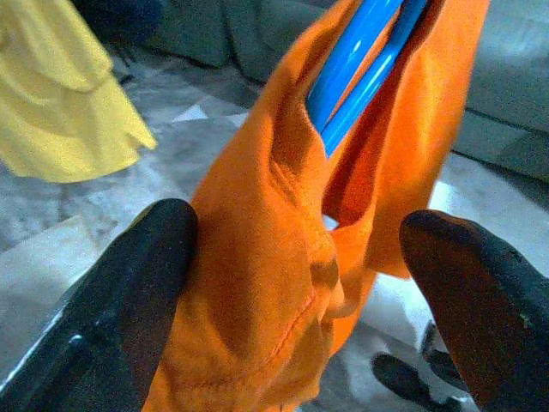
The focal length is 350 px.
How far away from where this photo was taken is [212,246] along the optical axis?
89 mm

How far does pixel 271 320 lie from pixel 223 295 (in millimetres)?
13

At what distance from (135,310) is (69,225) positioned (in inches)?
44.11

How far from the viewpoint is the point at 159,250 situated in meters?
0.07

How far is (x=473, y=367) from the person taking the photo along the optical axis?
0.07m

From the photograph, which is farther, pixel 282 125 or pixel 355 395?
pixel 355 395

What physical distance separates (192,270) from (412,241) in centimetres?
6.1

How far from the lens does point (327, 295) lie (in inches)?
3.64

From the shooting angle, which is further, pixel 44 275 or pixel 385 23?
pixel 44 275

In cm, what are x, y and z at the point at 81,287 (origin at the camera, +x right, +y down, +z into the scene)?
(-3.5, 1.4, 6.2)

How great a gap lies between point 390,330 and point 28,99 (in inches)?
40.75

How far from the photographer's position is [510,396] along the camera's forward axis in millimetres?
62

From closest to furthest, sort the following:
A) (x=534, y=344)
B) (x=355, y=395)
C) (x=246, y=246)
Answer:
(x=534, y=344)
(x=246, y=246)
(x=355, y=395)

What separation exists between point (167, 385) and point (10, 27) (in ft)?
3.04

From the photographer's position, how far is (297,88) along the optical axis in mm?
88

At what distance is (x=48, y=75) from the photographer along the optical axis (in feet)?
2.58

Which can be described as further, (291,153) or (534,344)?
(291,153)

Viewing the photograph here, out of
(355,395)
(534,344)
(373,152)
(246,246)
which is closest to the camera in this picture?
(534,344)

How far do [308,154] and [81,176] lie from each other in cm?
105.2

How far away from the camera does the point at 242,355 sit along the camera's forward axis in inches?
3.19

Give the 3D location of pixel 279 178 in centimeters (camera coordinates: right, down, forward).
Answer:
(0.1, -0.7, 8.4)

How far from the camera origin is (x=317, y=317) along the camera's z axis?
0.09 metres

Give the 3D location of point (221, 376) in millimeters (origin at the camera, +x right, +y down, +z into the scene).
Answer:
(-13, 41, 83)
